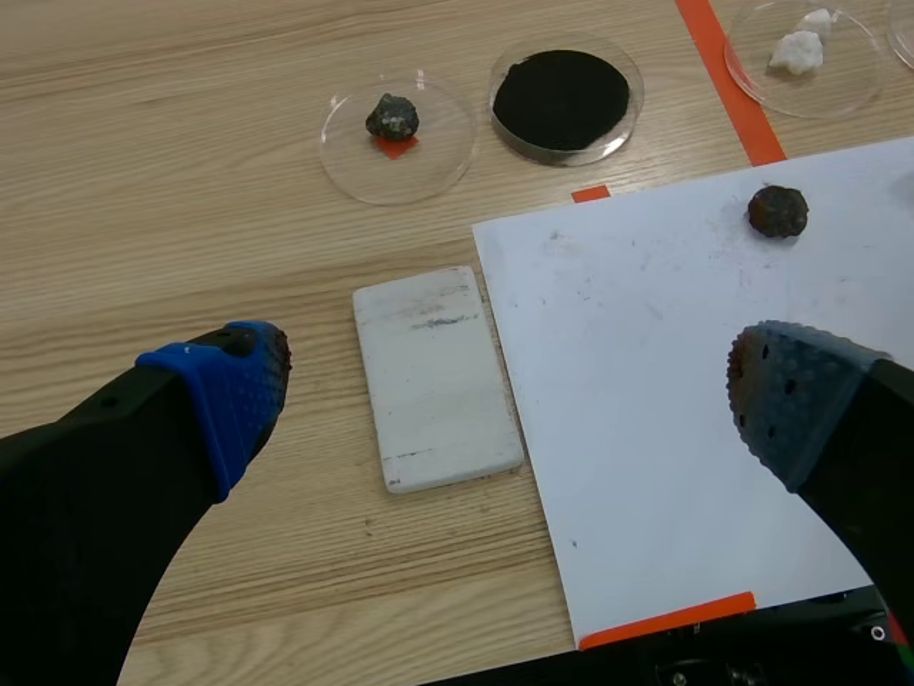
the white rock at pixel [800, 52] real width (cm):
2.6
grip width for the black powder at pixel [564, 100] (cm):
7.3
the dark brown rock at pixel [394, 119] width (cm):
2.4
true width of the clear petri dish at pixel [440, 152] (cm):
9.0
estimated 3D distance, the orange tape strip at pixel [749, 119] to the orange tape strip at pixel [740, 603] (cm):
25.8
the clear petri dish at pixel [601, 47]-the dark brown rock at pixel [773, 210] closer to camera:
dark brown rock
